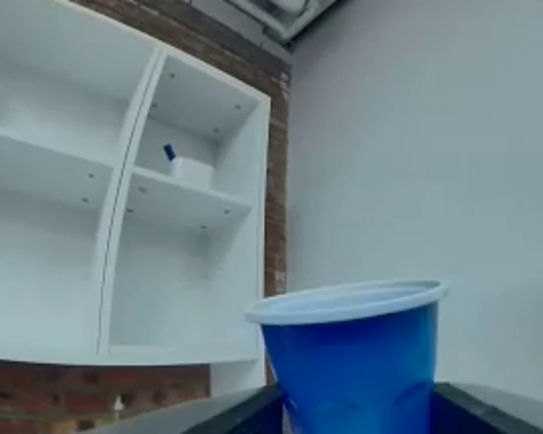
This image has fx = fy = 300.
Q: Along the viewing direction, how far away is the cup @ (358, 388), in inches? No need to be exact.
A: around 3 inches
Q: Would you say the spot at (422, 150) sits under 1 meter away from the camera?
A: yes
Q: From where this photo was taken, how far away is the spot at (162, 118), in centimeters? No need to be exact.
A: around 88 centimeters
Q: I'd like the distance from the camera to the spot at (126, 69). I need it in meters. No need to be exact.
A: around 0.73 meters
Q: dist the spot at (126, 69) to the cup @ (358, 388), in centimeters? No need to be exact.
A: around 86 centimeters
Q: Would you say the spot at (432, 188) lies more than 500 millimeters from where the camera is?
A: yes
